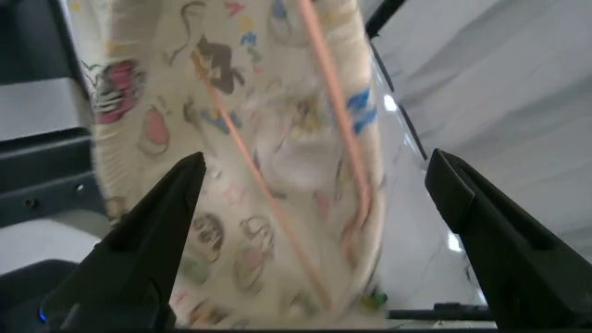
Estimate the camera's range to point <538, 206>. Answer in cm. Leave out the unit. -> 117.6
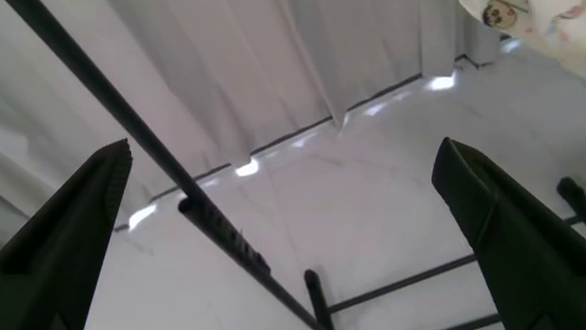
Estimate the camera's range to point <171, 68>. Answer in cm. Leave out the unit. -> 119.3
